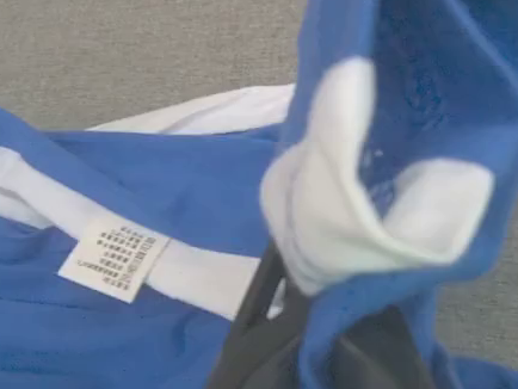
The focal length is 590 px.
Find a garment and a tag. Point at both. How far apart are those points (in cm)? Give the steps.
Garment: at (18, 382), depth: about 18.1 cm
Tag: at (119, 247), depth: about 19.1 cm
Gap in the image plane: about 5.0 cm
Depth gap = 19.1 - 18.1 = 1.0 cm
Distance = sqrt(gap in the image plane^2 + depth gap^2) = sqrt(5.0^2 + 1.0^2) = 5.1 cm
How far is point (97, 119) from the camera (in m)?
0.26
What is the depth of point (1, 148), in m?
0.21
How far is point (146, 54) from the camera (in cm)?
26.1
